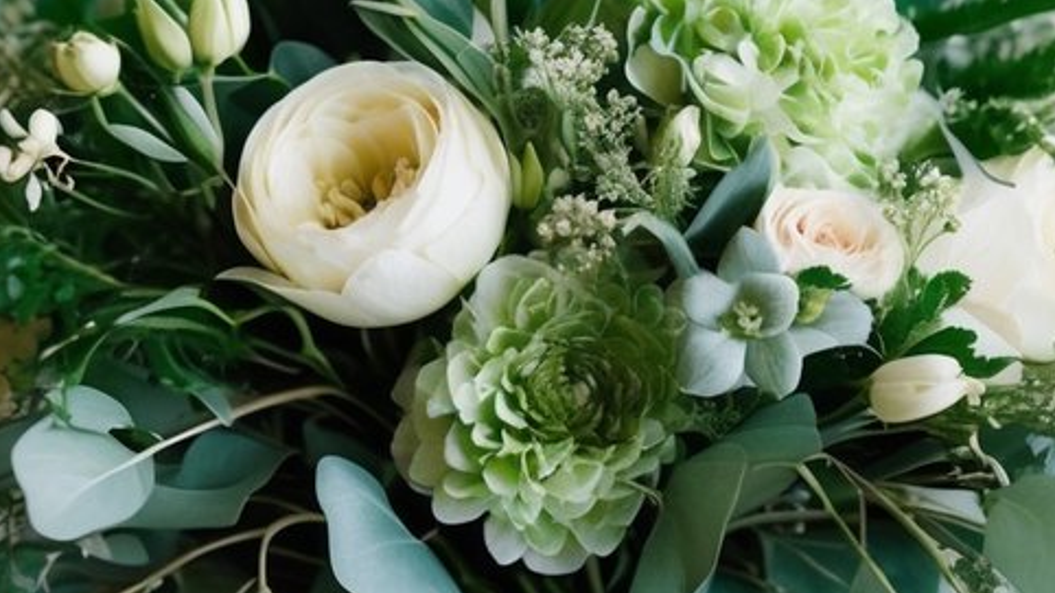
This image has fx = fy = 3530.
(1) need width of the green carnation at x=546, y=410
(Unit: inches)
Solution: 3.1 inches
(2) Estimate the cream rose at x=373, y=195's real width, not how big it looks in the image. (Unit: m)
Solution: 0.072 meters
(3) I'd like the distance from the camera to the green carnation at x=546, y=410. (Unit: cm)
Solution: 92.9 centimeters
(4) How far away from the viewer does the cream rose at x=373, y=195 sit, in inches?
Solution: 37.0 inches
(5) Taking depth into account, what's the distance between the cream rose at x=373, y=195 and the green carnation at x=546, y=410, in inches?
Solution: 2.9 inches
